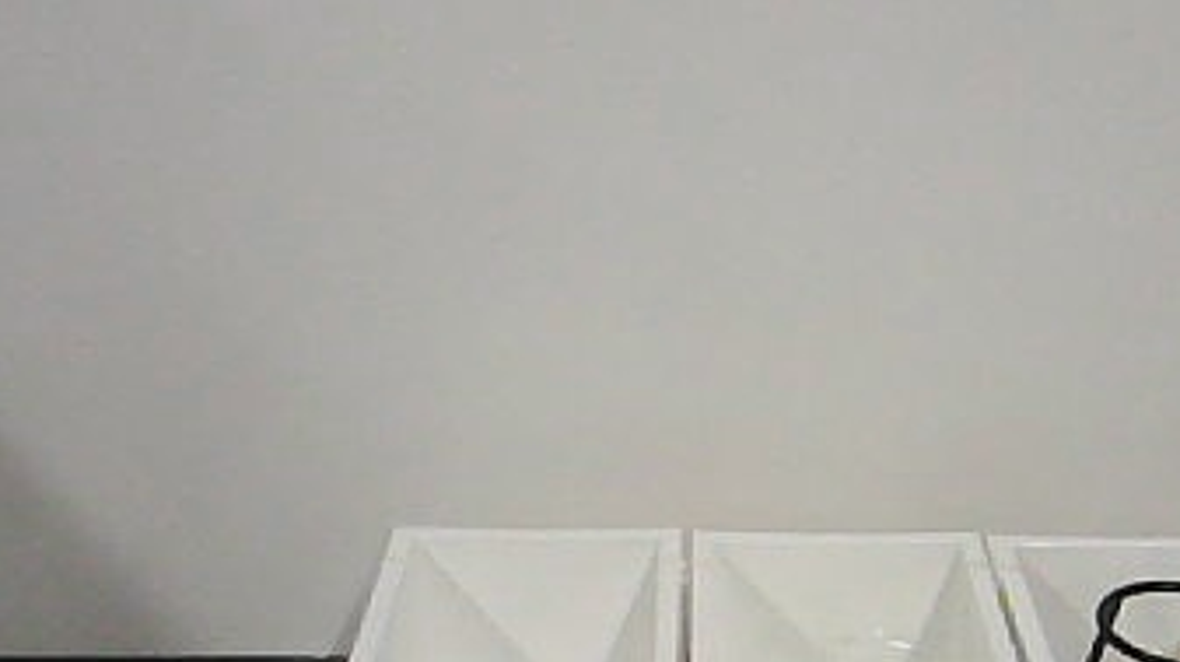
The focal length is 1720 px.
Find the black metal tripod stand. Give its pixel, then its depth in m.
(1108, 604), 0.909 m
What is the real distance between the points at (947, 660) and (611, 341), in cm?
25.0
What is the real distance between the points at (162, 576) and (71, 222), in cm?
20.9
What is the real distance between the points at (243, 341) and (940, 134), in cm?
38.9
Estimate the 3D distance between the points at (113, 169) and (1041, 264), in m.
0.49
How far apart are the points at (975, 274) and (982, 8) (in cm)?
13.8
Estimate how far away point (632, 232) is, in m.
0.92
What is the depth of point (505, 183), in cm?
90.1
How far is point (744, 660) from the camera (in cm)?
93.5
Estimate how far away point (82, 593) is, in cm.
100.3
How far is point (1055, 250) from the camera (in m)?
0.91
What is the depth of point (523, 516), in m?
0.98
